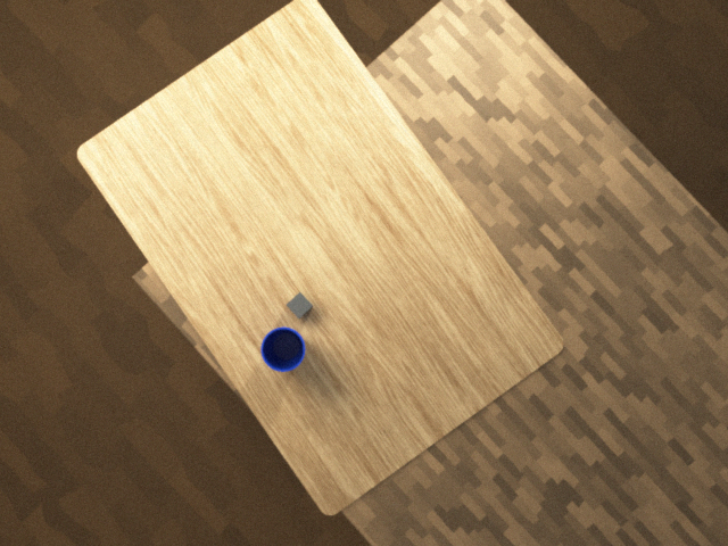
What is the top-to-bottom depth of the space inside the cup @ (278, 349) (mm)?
around 92 millimetres
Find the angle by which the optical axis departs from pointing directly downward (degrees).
around 6°
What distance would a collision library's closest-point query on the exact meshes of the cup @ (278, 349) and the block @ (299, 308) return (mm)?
around 19 millimetres
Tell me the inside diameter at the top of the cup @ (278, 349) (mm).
around 56 millimetres
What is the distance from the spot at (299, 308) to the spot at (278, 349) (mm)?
around 74 millimetres
